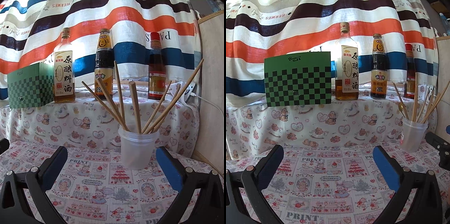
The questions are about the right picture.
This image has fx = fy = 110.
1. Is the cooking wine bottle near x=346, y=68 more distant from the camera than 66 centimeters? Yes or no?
no
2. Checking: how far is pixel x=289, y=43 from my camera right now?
around 27.0 centimeters
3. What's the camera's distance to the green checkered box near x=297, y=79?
around 23.3 centimeters
